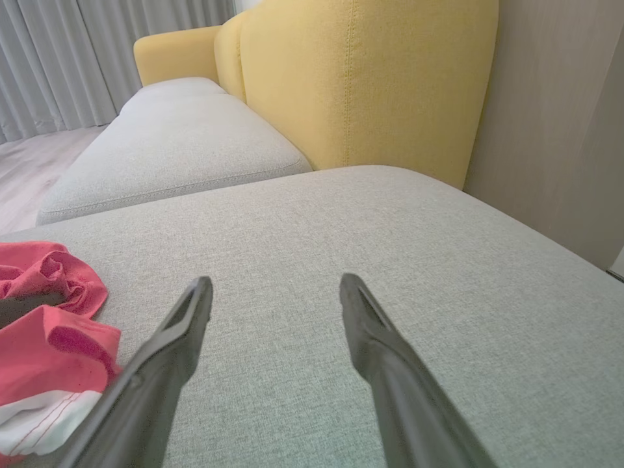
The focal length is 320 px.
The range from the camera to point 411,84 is 60 cm.
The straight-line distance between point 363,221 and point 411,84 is 38 cm.
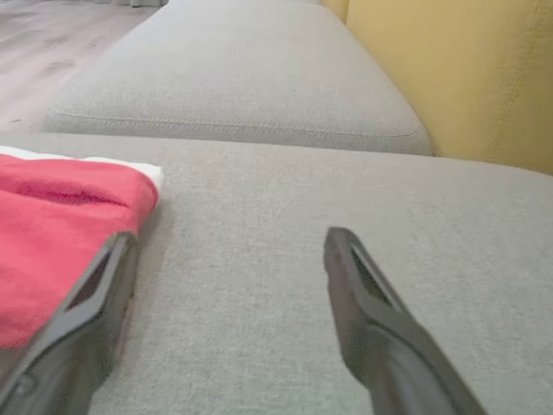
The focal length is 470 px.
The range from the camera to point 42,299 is 19 cm.
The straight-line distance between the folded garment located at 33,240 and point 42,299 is 4 cm.
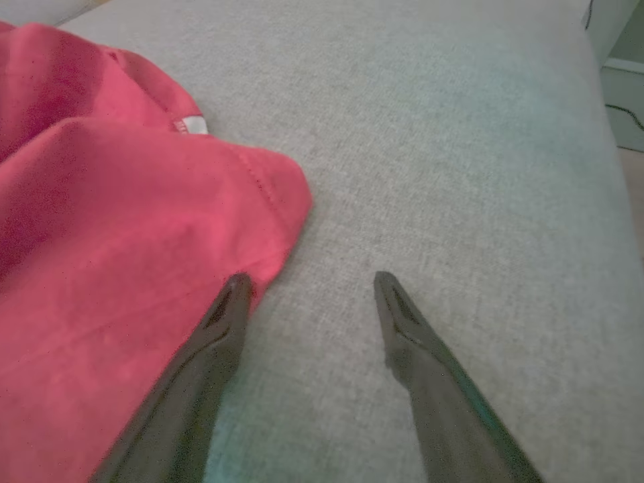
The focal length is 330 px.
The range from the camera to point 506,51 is 23 cm.
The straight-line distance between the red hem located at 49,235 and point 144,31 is 22 cm.
